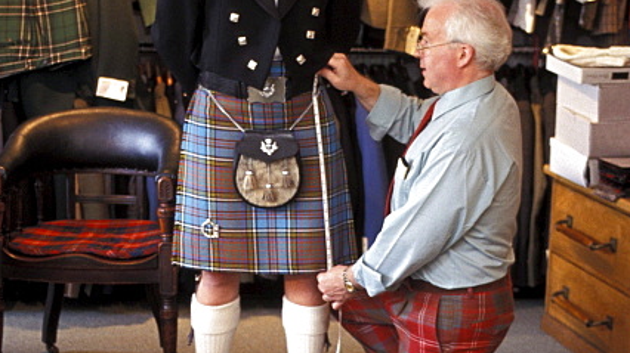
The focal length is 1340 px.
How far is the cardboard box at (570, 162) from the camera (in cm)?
451.2
